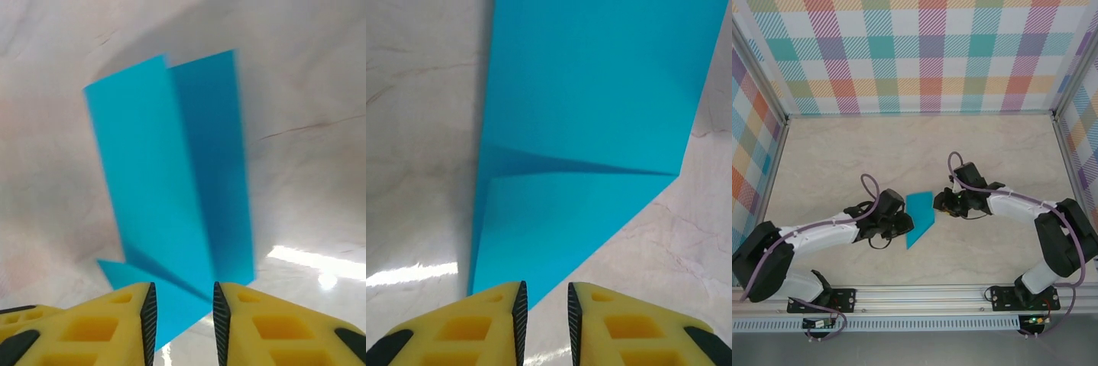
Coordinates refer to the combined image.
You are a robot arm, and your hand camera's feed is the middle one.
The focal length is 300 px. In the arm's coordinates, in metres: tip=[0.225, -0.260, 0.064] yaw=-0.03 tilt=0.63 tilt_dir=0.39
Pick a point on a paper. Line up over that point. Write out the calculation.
Paper: pixel (595, 115)
Going straight down, the gripper lands at: (485, 245)
Offset right in the image ≈ 0.059 m
Offset up in the image ≈ 0.057 m
Image right, in the arm's axes = (cos(yaw), sin(yaw)) = (cos(-0.03), sin(-0.03)) = (1.000, -0.030)
Image up, in the arm's axes = (-sin(yaw), cos(yaw)) = (0.030, 1.000)
Move = offset right * image right + offset up * image up = 0.059 * (1.000, -0.030) + 0.057 * (0.030, 1.000) = (0.061, 0.055) m
Target = tip + move = (0.225, -0.260) + (0.061, 0.055) = (0.286, -0.205) m
Distance to move = sqrt(0.061^2 + 0.055^2) = 0.082 m
Lined up to begin with (within 0.02 m)? 0.082 >= 0.02, so no
